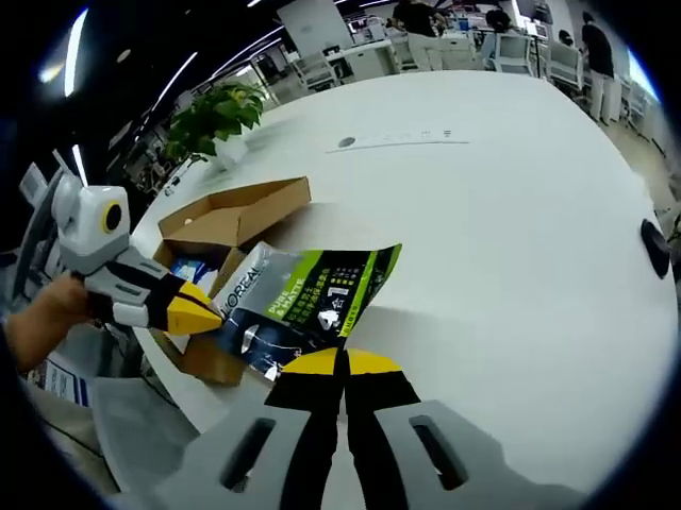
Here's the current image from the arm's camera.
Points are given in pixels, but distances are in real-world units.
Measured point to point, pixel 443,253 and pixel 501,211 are 10.1 centimetres apart.
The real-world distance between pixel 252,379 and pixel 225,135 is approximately 63.2 centimetres.
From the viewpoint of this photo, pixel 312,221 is 33.7 centimetres away.
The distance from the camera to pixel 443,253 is 23.0 centimetres.
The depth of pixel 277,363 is 13.5 centimetres.
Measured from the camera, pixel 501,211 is 22.4 centimetres away.
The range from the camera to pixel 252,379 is 22.4 centimetres.
